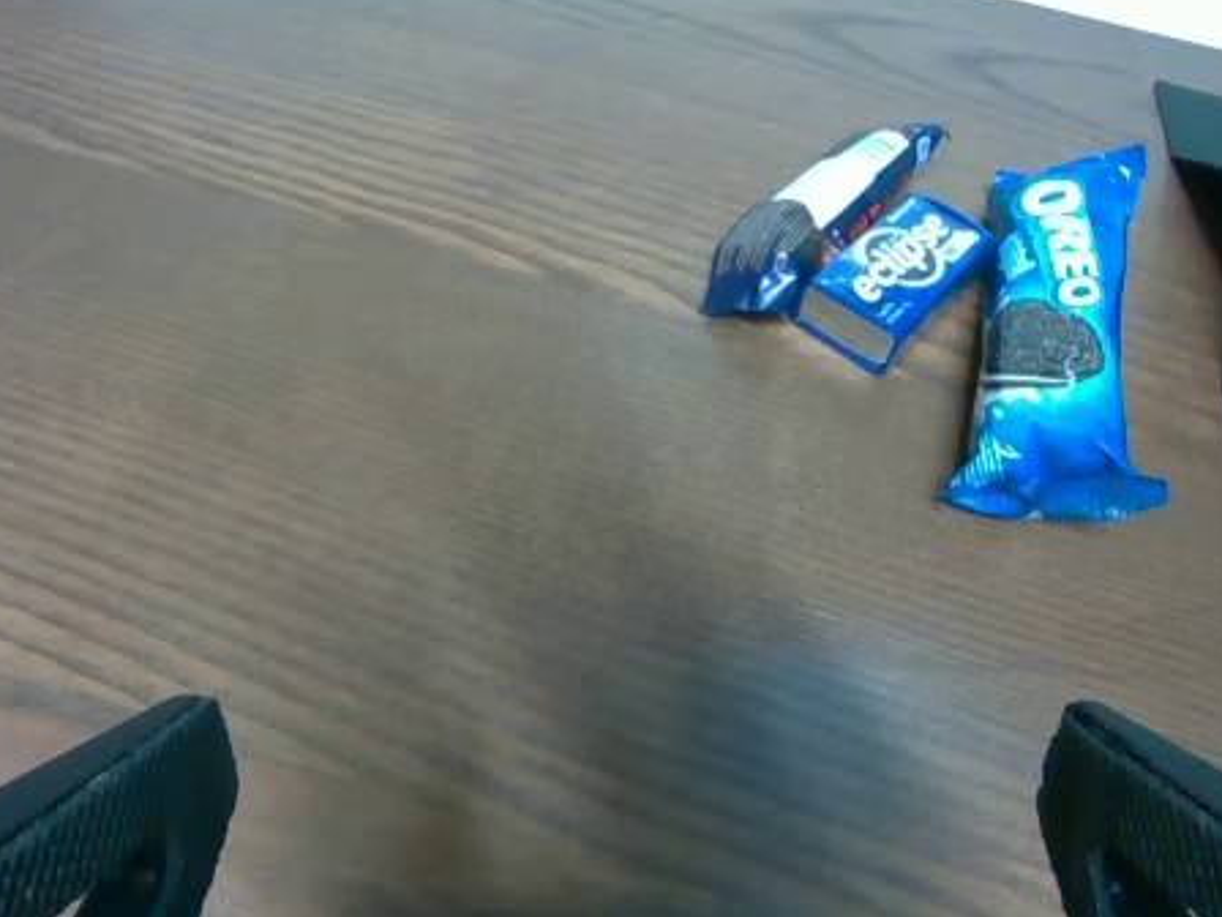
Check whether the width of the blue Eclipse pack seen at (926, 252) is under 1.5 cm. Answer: No.
